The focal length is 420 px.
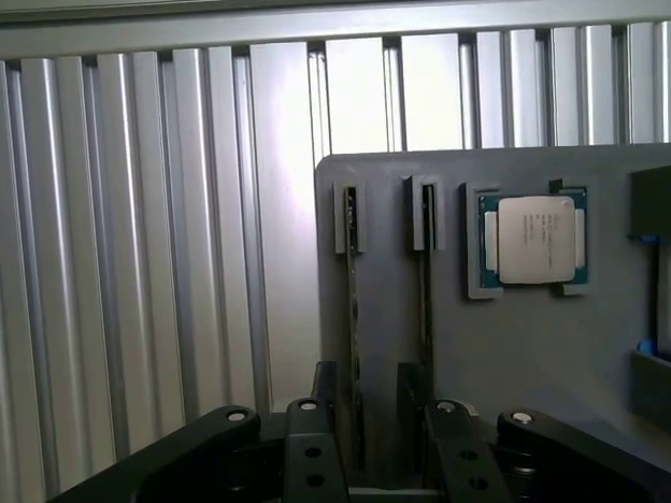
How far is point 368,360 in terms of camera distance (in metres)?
0.220

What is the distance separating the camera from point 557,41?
222 mm

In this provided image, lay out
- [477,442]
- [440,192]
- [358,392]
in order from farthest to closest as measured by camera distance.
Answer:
[358,392] → [440,192] → [477,442]

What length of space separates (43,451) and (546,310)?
28.1 centimetres

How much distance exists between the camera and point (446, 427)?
97mm

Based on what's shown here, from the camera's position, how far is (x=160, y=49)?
0.221m

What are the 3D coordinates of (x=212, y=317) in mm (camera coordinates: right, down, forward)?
(-66, 35, 225)

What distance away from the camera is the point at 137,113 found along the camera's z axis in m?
0.222

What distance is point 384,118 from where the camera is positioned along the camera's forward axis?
22.3cm

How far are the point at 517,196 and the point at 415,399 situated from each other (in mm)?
128

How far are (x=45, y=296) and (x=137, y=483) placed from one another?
0.193 metres

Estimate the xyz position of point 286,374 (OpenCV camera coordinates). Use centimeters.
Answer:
(-2.6, 6.6, 22.5)

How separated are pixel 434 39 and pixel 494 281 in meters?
0.129

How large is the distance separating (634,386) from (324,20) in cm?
25.0

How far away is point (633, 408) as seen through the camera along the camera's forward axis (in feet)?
0.715

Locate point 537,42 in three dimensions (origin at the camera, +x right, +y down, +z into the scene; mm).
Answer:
(107, -111, 224)

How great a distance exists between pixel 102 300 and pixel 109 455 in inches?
3.33

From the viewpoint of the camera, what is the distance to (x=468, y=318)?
0.718 ft

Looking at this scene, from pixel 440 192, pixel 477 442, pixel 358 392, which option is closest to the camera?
pixel 477 442

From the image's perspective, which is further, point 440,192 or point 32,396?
point 32,396

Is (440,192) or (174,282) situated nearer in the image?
(440,192)

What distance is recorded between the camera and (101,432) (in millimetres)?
226
